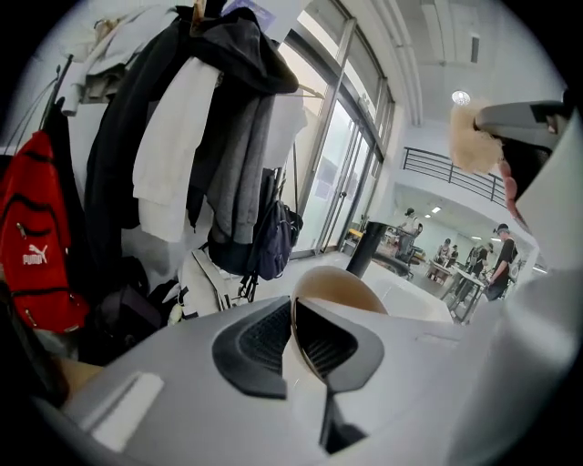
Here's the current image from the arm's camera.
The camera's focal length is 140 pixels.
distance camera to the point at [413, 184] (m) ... 3.4
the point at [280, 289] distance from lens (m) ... 1.5
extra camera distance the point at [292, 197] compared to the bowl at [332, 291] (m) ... 1.4
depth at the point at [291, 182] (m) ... 1.5
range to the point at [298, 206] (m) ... 1.7
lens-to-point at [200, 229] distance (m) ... 0.7
